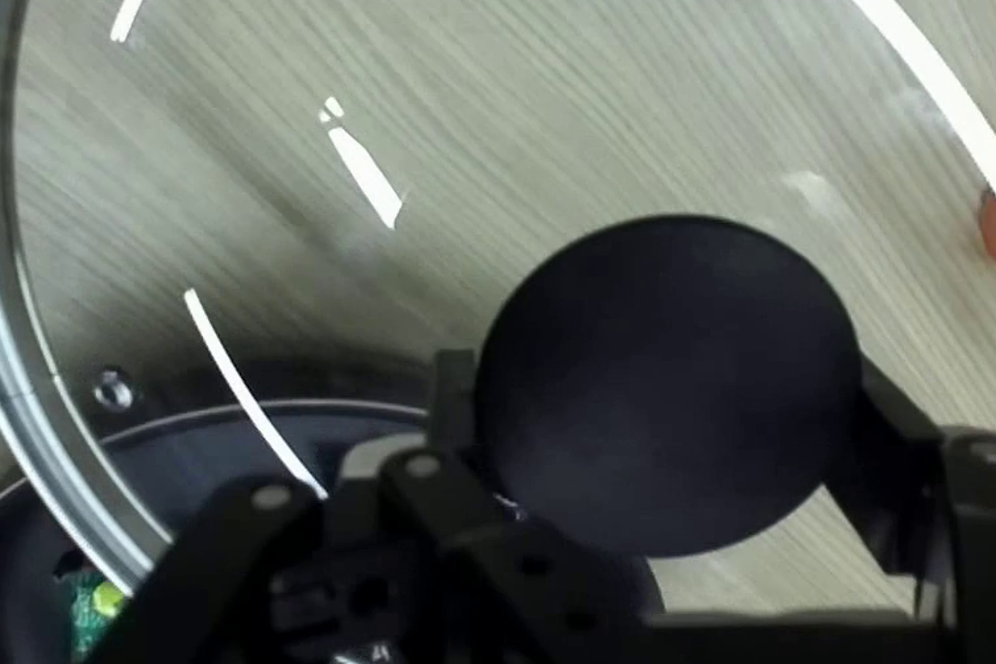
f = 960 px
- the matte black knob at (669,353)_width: 2.2 inches.
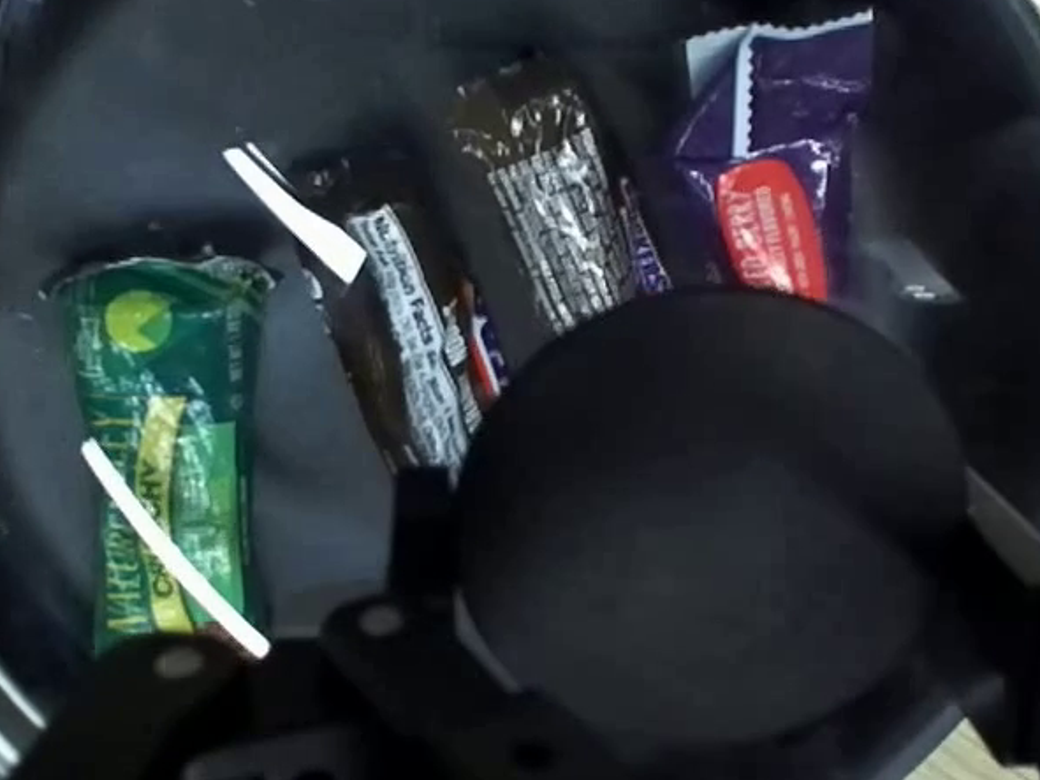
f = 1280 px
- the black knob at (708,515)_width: 2.2 inches.
